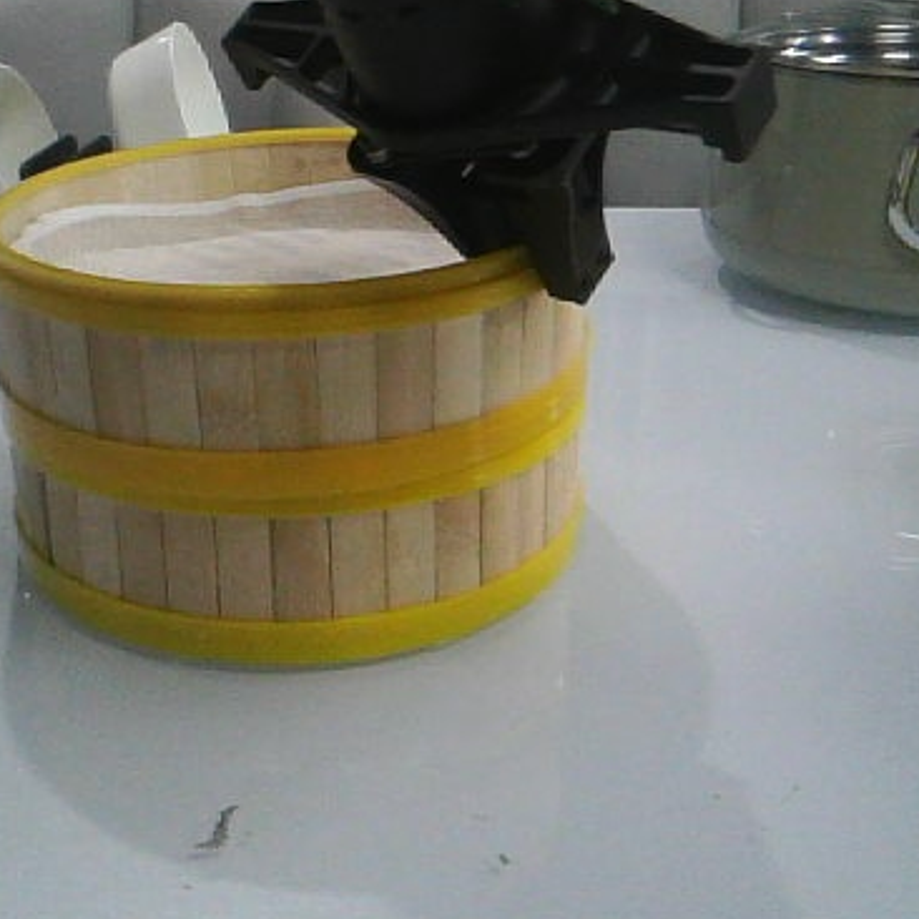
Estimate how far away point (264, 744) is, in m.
0.372
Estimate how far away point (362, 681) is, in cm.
40.0
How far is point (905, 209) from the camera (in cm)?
64.3
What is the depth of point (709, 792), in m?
0.350
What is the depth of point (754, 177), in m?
0.703
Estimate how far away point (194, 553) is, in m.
0.389
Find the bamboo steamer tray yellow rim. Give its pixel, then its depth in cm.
(269, 312), 35.1 cm
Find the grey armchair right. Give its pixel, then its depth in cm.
(646, 169), 108.2 cm
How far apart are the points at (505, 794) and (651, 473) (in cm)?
22.2
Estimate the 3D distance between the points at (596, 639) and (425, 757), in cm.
8.7
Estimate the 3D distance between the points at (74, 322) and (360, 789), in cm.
16.0
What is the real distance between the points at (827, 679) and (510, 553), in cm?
10.9
